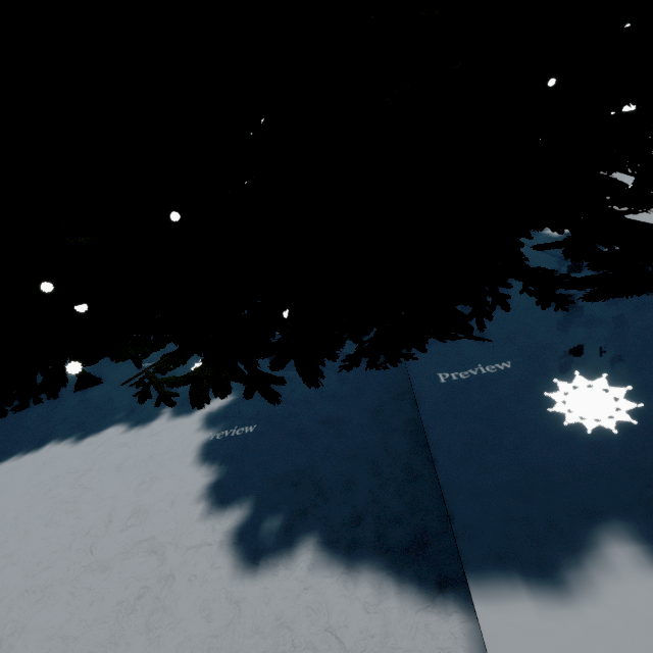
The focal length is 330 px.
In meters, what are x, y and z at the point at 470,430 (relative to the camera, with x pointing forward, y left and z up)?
(2.40, -1.06, -0.76)

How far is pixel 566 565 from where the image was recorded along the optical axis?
1524 mm

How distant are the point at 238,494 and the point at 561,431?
8.02 ft

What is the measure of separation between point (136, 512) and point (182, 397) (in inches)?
74.6

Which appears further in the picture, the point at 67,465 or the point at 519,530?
the point at 67,465

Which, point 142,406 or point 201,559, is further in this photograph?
point 142,406

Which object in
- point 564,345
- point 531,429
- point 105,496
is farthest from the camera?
point 105,496

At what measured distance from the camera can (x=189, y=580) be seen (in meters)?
2.14

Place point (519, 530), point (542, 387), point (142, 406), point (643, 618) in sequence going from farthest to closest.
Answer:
1. point (142, 406)
2. point (542, 387)
3. point (519, 530)
4. point (643, 618)

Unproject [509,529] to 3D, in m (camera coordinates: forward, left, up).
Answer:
(1.72, -0.97, -1.07)

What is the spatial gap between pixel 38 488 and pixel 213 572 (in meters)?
2.87

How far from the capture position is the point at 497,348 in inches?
126

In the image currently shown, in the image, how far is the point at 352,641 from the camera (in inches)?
63.5

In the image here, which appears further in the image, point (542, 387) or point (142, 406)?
point (142, 406)

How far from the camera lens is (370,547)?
6.56ft

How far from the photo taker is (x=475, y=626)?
5.00ft

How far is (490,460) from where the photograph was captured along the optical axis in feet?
6.97

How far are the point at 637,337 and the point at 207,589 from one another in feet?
12.4

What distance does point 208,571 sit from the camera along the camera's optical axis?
2.17m

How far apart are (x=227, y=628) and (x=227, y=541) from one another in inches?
21.2

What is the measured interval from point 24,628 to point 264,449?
1.90 metres

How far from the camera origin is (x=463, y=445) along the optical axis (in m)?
2.29

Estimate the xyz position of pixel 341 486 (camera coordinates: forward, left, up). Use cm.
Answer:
(246, -11, -120)
